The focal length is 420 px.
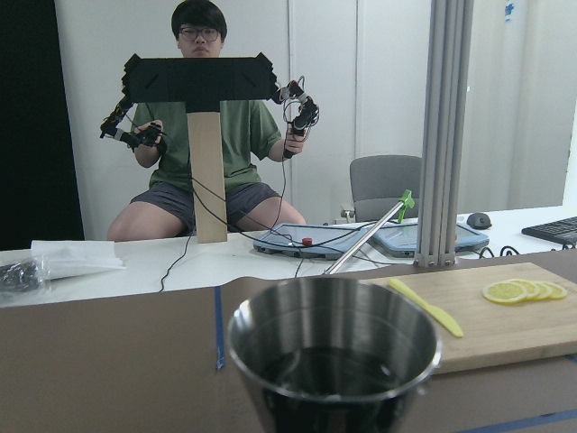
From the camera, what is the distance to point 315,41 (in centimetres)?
246.9

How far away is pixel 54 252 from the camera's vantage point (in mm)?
1032

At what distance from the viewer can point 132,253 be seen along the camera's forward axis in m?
1.219

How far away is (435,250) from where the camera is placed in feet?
2.454

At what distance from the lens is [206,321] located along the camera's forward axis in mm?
594

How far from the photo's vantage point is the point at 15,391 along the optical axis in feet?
1.490

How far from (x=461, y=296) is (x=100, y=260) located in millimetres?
880

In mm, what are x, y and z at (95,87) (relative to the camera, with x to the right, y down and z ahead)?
(-1047, -707, 2262)

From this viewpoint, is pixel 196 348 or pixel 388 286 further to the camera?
pixel 388 286

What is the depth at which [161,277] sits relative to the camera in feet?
3.398

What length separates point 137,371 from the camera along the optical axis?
485 millimetres

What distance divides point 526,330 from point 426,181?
0.296 metres

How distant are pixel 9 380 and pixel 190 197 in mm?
1145

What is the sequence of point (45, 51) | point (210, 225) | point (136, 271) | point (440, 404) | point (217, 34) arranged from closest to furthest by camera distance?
point (440, 404) → point (136, 271) → point (210, 225) → point (217, 34) → point (45, 51)

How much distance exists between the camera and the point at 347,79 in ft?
8.389

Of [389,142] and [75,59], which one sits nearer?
[75,59]

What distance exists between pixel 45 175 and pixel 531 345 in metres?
2.363

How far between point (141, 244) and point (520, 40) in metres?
2.442

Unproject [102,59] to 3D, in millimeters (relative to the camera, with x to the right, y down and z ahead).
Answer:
(-999, -851, 2242)

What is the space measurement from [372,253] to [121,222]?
0.824m

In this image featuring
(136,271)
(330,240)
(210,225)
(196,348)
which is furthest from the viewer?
(210,225)

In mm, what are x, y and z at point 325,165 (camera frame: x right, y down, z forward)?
(228, -337, 2654)

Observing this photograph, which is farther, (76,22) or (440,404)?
(76,22)
